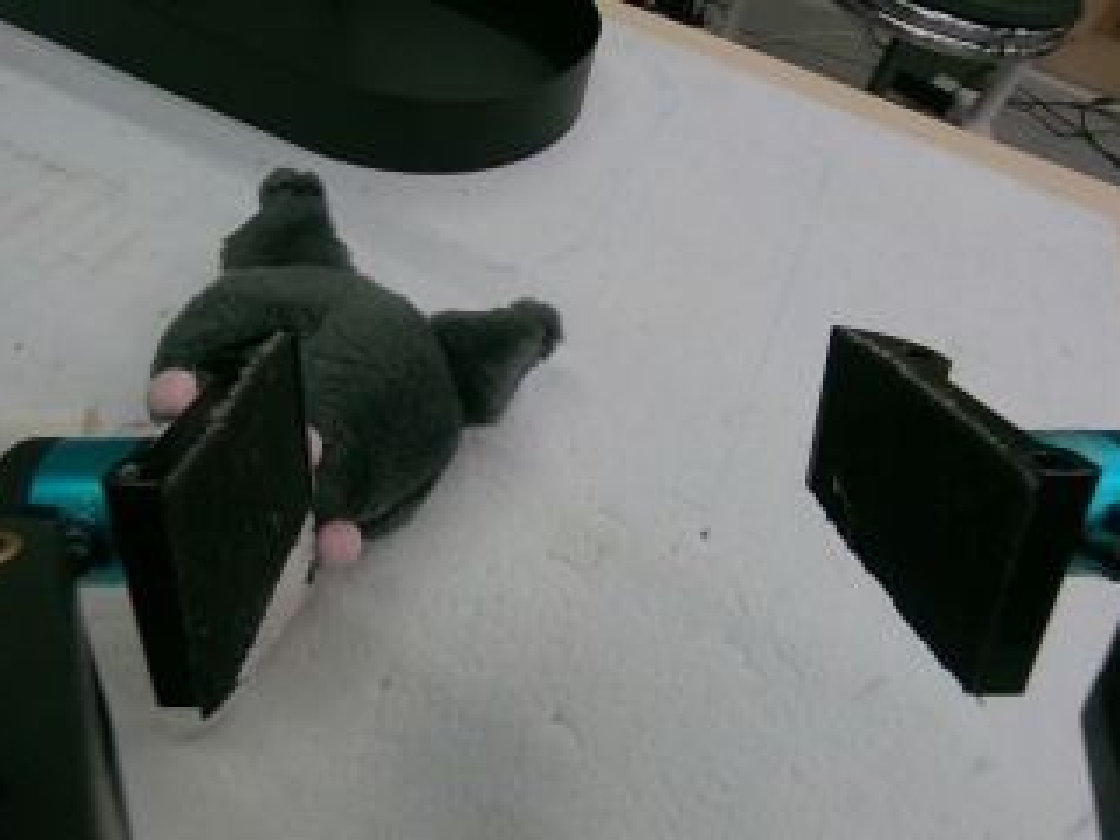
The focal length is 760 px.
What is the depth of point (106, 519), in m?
0.078
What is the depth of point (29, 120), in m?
0.262
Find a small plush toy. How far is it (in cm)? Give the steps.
Location: (414, 376)
Edge pixels: (224, 267), (452, 447)
Apparent size = √((452 - 224)² + (447 - 267)²) = 290 px
Physical size ≈ 6.3 cm
Depth = focal length · physical size / apparent size = 760 · 6.3 / 290 = 16.5 cm
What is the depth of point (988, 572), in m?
0.079
